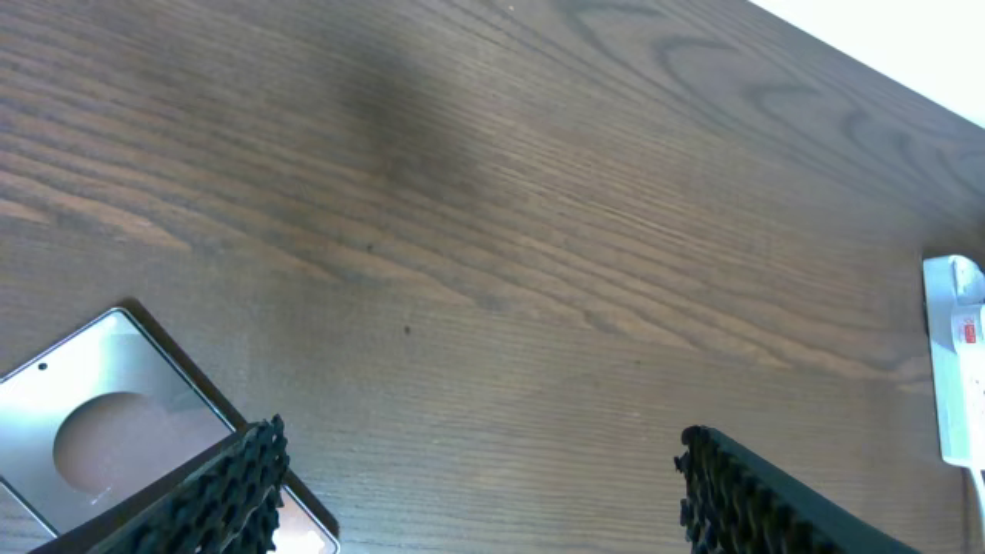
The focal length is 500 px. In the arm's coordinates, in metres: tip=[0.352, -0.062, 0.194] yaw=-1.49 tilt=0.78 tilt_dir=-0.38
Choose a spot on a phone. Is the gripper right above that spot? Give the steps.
Phone: pixel (111, 417)
Going straight down, the gripper lands at: (345, 413)
Gap right in the image ≈ -0.104 m
Gap up in the image ≈ -0.002 m
Image right, in the arm's axes = (cos(yaw), sin(yaw)) = (cos(-1.49), sin(-1.49)) = (0.081, -0.997)
Image up, in the arm's axes = (-sin(yaw), cos(yaw)) = (0.997, 0.081)
Move = gap right × image right + gap up × image up = -0.104 × (0.081, -0.997) + (-0.002) × (0.997, 0.081) = (-0.010, 0.104) m
Goal = tip + move = (0.352, -0.062) + (-0.010, 0.104) = (0.342, 0.042) m
Length of the move = √((-0.010)² + 0.104²) = 0.104 m
Lined up (within 0.02 m)? 0.104 ≥ 0.02, so no
